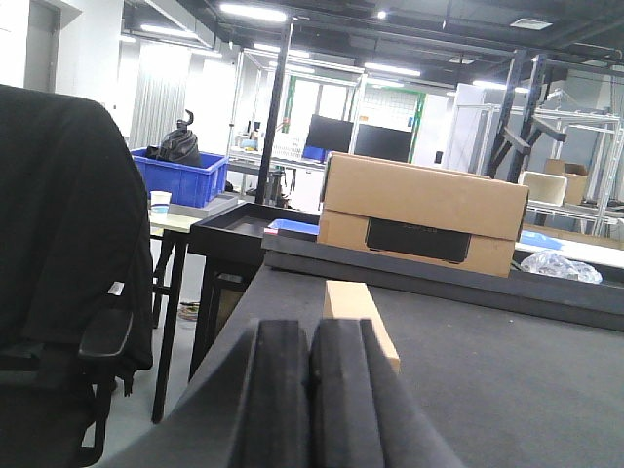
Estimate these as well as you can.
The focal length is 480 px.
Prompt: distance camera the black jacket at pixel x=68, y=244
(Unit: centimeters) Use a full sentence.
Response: The black jacket at pixel x=68, y=244 has a depth from the camera of 110.3 centimetres.

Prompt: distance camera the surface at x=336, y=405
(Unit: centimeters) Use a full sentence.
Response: The surface at x=336, y=405 has a depth from the camera of 8.1 centimetres.

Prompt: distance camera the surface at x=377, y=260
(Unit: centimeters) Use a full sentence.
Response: The surface at x=377, y=260 has a depth from the camera of 116.3 centimetres.

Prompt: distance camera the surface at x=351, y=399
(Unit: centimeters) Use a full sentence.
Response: The surface at x=351, y=399 has a depth from the camera of 8.2 centimetres.

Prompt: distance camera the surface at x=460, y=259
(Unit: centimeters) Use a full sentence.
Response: The surface at x=460, y=259 has a depth from the camera of 118.4 centimetres.

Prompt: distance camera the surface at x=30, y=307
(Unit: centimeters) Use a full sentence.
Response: The surface at x=30, y=307 has a depth from the camera of 108.1 centimetres.

